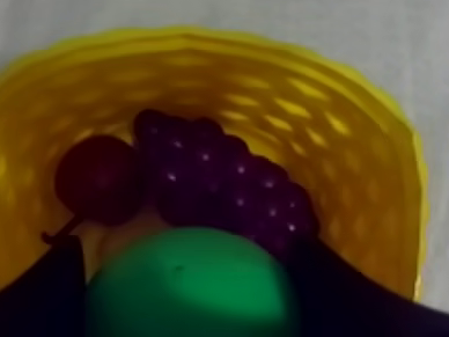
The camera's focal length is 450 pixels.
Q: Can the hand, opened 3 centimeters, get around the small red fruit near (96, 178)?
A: No.
